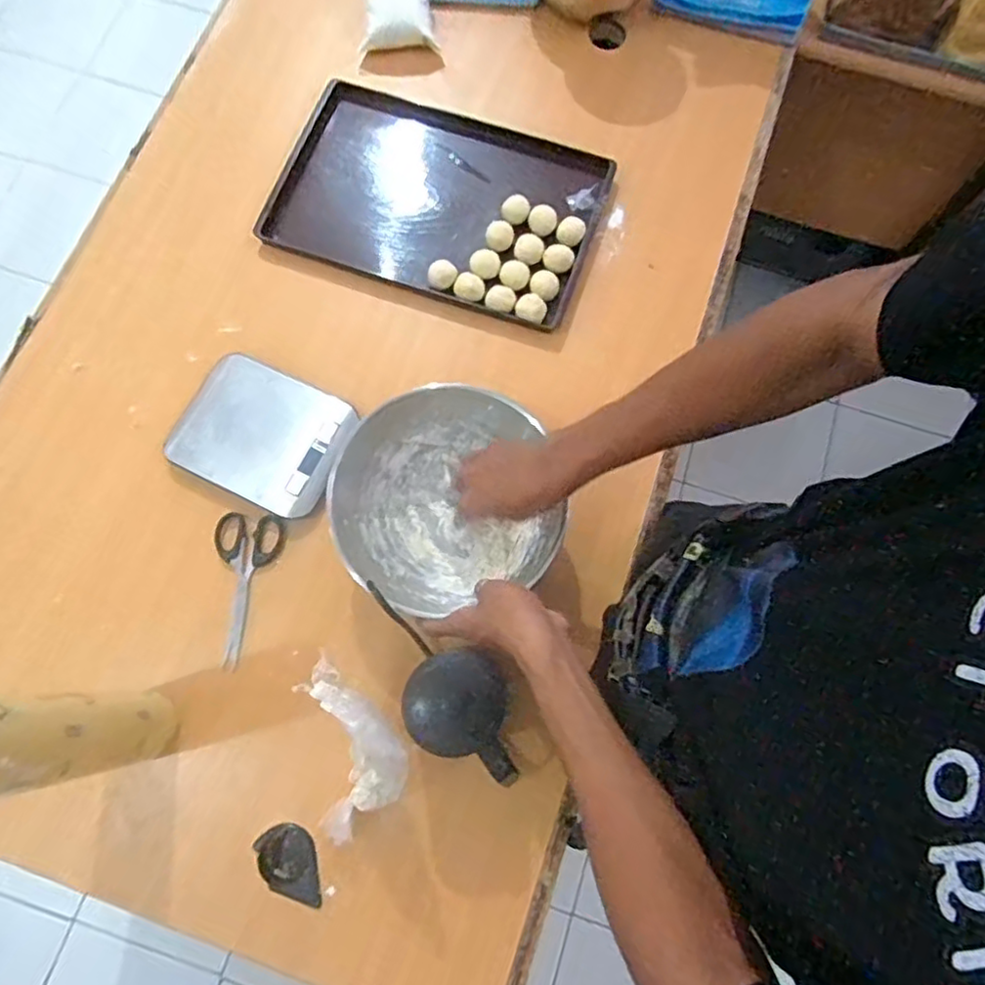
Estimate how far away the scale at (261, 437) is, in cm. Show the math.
Opposite edges: (179, 419), (325, 491)
True span ≈ 17.5 cm
Span in pixels = sqrt((325 - 179)^2 + (491 - 419)^2) = 163 px
Focal length ≈ 650 px
Depth = focal length * true span / span in pixels = 650 * 17.5 / 163 = 69.8 cm
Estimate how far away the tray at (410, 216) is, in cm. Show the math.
Opposite edges: (286, 161), (588, 252)
True span ≈ 37.6 cm
Span in pixels = sqrt((588 - 286)^2 + (252 - 161)^2) = 315 px
Depth = focal length * true span / span in pixels = 650 * 37.6 / 315 = 77.6 cm
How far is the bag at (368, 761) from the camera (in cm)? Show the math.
Opposite edges: (316, 661), (350, 841)
True span ≈ 16.0 cm
Span in pixels = sqrt((350 - 316)^2 + (841 - 661)^2) = 183 px
Depth = focal length * true span / span in pixels = 650 * 16.0 / 183 = 56.8 cm
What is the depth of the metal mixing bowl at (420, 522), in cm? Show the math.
Opposite edges: (326, 506), (567, 506)
True span ≈ 23.8 cm
Span in pixels = 567 - 326 = 241 px
Depth = focal length * true span / span in pixels = 650 * 23.8 / 241 = 64.2 cm
